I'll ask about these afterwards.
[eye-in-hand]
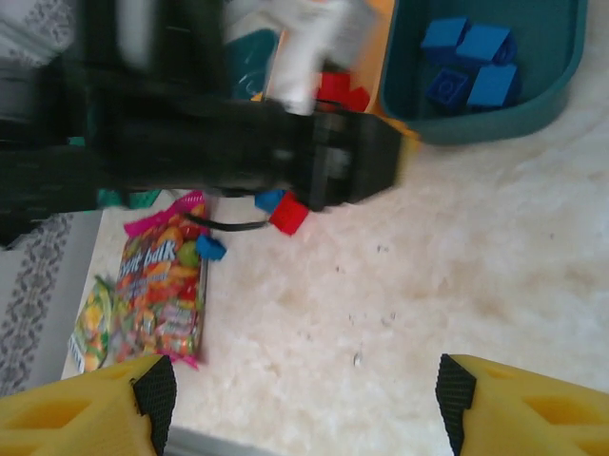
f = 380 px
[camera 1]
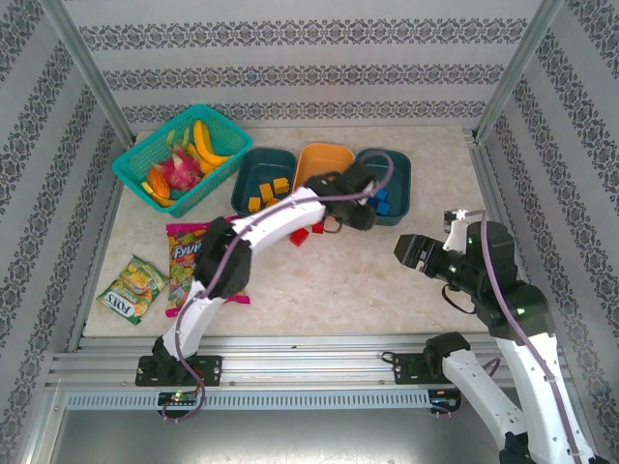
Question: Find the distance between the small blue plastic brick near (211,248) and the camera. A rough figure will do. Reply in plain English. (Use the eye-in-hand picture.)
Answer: I'd estimate 0.52 m.

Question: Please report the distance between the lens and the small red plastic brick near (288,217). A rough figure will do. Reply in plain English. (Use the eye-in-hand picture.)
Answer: It's about 0.45 m away.

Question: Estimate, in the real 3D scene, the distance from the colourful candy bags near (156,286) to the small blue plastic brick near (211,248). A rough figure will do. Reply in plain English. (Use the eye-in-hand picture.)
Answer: roughly 0.09 m

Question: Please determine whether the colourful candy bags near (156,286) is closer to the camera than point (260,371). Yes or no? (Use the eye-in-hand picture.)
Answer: No.

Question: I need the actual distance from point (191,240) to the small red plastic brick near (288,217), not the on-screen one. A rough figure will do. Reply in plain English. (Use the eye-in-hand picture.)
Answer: Roughly 0.18 m.

